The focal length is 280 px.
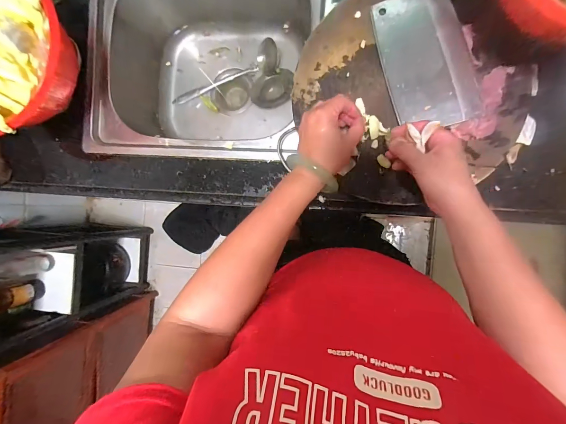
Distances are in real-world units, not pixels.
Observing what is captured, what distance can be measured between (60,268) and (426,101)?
116.3cm

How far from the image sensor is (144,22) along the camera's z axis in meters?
0.601

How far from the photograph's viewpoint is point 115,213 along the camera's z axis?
1397 millimetres

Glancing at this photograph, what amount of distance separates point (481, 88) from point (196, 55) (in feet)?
2.054

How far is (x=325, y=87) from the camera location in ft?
1.424

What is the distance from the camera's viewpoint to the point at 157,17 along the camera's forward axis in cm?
61.5

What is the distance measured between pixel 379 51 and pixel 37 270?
1.141 metres

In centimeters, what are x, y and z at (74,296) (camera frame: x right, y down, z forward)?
(-70.5, 28.6, 95.6)

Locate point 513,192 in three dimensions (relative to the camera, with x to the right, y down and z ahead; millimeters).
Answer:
(357, -30, 438)

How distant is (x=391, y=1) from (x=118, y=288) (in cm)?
133.2

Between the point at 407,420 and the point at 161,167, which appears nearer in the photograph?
the point at 407,420

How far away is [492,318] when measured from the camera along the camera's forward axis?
11.51 inches

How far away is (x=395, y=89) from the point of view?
40.8cm

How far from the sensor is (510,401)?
0.560 ft

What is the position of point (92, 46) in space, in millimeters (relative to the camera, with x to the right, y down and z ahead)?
(-360, -312, 533)

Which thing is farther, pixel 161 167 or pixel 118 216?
pixel 118 216

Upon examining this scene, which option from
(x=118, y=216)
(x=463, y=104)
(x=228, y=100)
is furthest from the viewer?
(x=118, y=216)

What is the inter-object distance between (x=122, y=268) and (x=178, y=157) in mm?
940

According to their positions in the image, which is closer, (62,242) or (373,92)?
(373,92)

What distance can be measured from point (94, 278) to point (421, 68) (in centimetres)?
123.7

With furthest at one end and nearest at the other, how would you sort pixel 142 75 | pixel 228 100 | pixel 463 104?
pixel 228 100, pixel 142 75, pixel 463 104

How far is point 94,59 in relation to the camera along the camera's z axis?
1.753 ft

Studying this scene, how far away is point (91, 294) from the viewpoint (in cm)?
107.6
